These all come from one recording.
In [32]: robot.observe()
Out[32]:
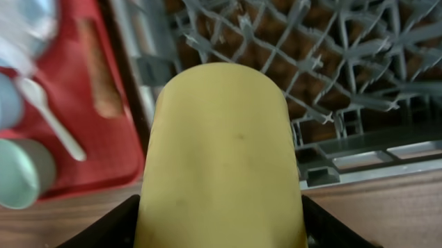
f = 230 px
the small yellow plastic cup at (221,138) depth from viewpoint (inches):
3.1
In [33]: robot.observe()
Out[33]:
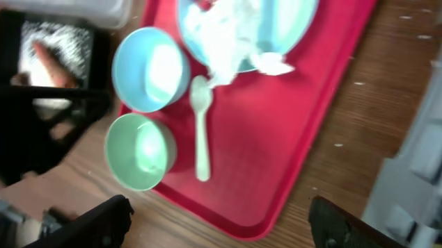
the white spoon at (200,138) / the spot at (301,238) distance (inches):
7.9
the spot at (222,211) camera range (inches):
13.9
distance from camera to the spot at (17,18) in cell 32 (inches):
12.3
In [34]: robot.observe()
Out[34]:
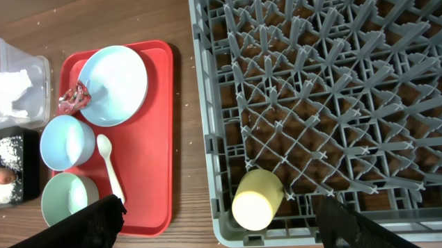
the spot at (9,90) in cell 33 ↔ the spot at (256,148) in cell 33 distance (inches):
10.5
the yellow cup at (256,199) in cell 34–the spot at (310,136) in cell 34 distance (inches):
6.6
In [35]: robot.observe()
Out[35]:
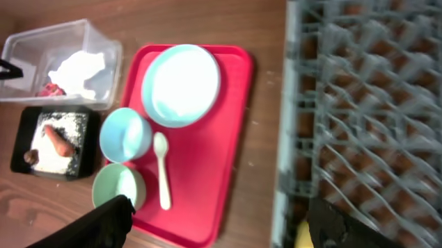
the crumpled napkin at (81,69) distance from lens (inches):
22.6
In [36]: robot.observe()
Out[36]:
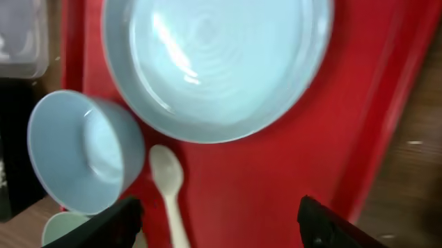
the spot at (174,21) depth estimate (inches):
8.0
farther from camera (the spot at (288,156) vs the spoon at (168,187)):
spoon at (168,187)
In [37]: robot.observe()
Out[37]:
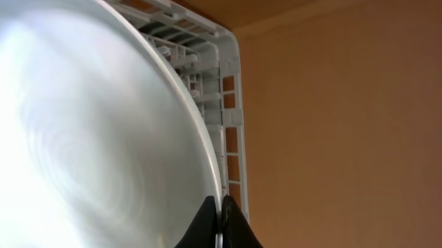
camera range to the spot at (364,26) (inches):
16.5
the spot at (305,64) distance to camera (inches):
19.0
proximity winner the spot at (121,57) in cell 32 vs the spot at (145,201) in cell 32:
spot at (145,201) in cell 32
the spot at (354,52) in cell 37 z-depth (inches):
16.9
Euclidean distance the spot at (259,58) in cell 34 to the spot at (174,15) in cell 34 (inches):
8.8
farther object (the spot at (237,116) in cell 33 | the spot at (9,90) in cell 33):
spot at (237,116) in cell 33
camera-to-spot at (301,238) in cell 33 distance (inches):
12.4
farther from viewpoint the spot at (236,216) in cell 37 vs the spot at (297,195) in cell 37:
spot at (297,195) in cell 37
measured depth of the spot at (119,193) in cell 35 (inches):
19.9
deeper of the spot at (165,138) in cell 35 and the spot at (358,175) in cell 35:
spot at (165,138) in cell 35
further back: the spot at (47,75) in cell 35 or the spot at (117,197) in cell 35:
spot at (47,75) in cell 35
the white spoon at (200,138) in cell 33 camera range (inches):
13.3
